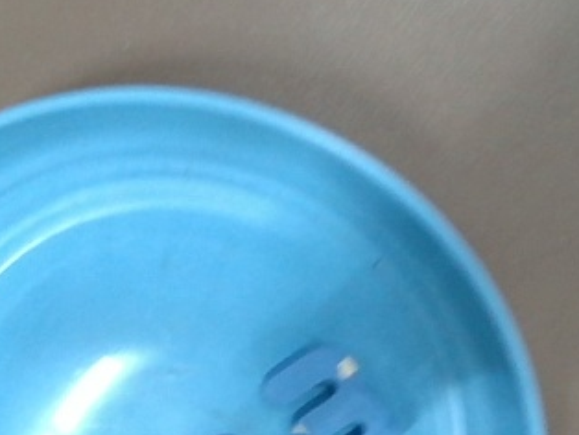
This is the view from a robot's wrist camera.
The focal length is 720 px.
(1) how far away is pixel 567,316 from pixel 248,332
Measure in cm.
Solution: 8.8 cm.
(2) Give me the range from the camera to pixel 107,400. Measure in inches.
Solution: 7.9 in.
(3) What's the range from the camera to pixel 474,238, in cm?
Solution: 19.3 cm.
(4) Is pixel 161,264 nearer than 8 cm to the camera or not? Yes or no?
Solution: No.
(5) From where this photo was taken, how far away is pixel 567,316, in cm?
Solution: 19.3 cm.
